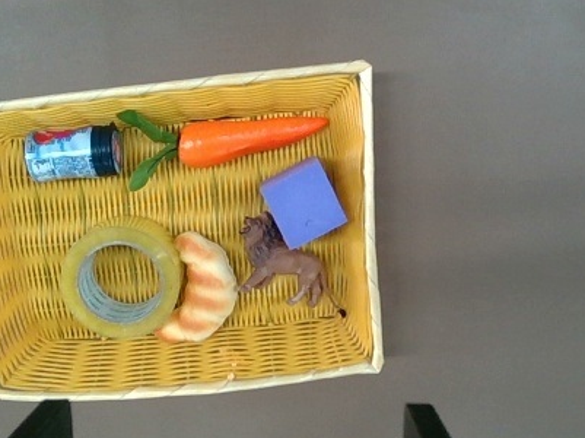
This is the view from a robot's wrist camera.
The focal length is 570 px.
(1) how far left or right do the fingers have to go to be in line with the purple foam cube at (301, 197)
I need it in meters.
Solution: Just about 0.032 meters to the right.
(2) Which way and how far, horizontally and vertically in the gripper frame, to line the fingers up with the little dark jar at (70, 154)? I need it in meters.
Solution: Go 0.175 meters to the left and 0.071 meters up.
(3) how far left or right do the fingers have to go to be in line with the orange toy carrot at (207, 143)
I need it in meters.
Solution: Just about 0.053 meters to the left.
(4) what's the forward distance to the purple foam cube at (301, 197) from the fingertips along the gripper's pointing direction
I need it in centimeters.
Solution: Estimated 35.0 centimeters.
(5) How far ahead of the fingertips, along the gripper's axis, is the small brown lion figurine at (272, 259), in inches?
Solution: Roughly 15.0 inches.
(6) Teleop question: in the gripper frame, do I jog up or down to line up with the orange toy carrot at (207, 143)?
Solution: Move the gripper up.
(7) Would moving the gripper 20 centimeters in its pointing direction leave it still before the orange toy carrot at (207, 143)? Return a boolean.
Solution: true
